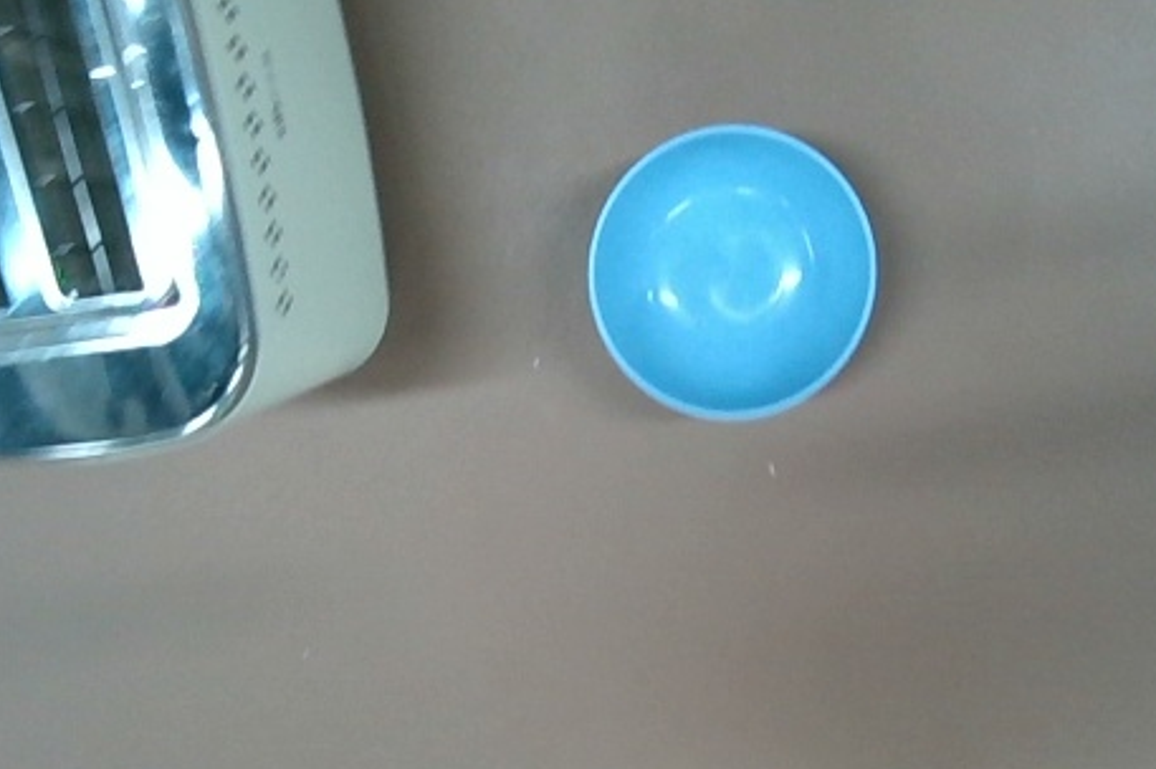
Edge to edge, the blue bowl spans 13.9 cm.
